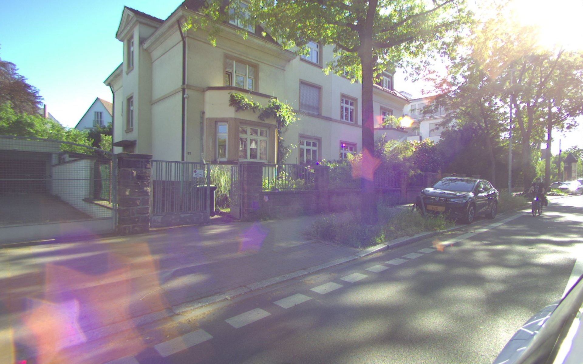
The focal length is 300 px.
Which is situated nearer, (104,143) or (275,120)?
(275,120)

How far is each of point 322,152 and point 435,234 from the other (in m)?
11.4

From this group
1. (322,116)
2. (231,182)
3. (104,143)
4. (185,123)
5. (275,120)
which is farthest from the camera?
(104,143)

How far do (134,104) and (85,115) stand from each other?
46489 millimetres

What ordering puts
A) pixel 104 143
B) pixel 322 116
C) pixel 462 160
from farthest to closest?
pixel 462 160 → pixel 104 143 → pixel 322 116

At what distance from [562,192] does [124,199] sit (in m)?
39.0

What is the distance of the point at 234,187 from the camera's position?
392 inches

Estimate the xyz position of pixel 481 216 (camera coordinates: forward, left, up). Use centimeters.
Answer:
(1250, -802, -152)

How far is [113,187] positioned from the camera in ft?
22.5

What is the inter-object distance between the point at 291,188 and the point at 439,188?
5615mm

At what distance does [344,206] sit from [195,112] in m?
7.59

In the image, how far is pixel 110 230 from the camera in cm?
686

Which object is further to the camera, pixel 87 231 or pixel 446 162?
pixel 446 162

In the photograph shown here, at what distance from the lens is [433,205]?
30.9 ft

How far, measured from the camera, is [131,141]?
15.8m

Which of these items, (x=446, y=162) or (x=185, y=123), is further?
(x=446, y=162)

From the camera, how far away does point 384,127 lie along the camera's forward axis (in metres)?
23.0

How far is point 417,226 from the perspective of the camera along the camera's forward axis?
8.35m

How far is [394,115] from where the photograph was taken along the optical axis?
908 inches

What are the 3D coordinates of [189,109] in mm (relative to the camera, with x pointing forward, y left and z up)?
(13163, 4290, 2924)

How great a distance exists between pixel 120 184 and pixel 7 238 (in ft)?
7.06

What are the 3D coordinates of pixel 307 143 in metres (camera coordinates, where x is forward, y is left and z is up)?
(20.23, -1.31, 2.26)

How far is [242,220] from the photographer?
9.04 m
